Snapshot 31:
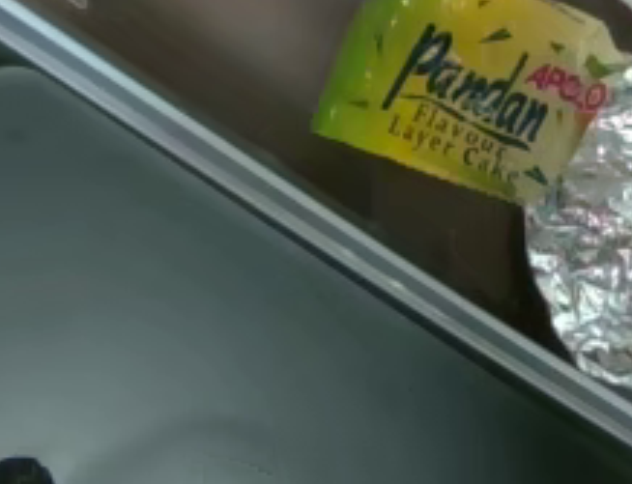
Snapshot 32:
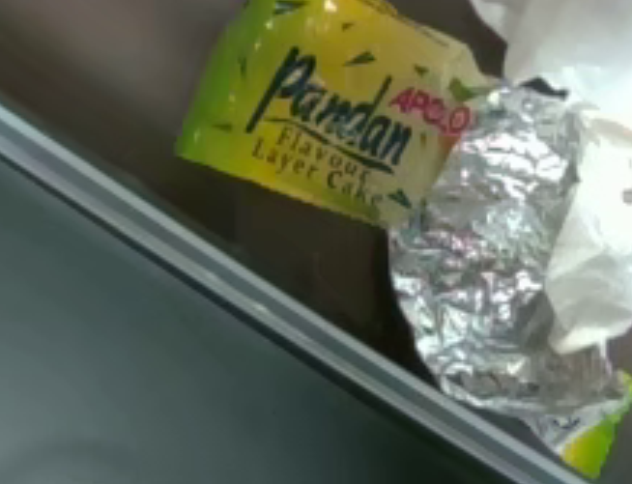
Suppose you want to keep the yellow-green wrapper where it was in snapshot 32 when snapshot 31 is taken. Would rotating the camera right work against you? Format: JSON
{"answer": "no"}
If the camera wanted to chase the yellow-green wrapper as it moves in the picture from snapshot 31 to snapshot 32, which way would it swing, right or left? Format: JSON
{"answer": "left"}
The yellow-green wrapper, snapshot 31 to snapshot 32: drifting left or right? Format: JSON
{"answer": "left"}
